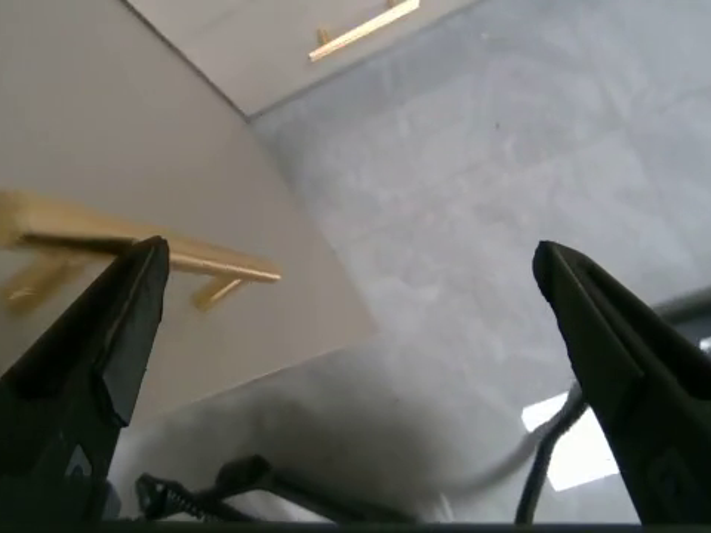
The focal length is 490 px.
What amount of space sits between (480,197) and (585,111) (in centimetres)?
20.3

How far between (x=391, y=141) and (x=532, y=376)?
1.417ft

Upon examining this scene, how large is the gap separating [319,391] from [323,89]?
51.5 cm

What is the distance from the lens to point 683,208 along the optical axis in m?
0.74

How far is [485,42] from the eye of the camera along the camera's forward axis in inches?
31.36

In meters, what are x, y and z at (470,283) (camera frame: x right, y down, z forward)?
(0.177, 0.027, 0.779)

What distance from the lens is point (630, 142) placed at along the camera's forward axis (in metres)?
0.76

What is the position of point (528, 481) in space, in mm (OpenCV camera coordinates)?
(255, 322, 741)

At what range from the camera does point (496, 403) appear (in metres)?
0.76

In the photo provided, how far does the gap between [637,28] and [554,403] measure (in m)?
0.58

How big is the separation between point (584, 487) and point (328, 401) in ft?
1.32

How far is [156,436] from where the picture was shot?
84.4 centimetres

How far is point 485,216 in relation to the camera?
30.76 inches

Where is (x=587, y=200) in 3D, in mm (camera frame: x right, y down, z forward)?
(348, -100, 761)

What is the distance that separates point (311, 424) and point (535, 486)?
352 mm

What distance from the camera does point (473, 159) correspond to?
79.0 centimetres

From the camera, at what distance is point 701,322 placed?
712 millimetres

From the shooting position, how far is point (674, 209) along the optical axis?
0.74 meters
